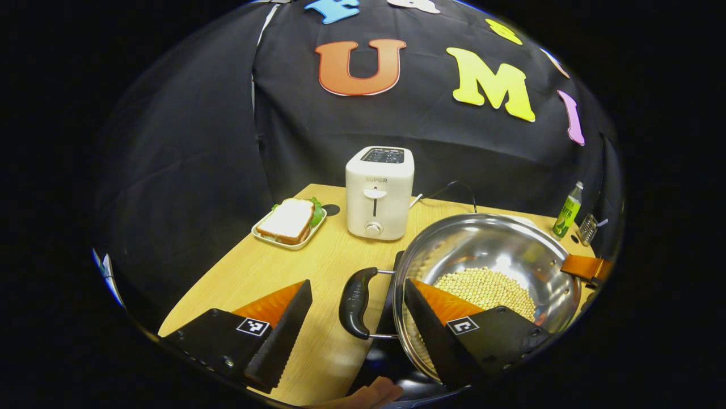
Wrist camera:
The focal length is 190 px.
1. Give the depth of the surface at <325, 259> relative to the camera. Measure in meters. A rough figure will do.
0.30 m, roughly.
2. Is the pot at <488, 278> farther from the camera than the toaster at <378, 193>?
No
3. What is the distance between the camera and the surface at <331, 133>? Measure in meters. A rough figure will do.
0.58 m.
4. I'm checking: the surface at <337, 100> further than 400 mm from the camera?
Yes
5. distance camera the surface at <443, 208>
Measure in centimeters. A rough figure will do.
Around 50 cm.
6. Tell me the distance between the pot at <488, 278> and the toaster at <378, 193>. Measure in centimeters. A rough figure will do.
It comes to 23 cm.
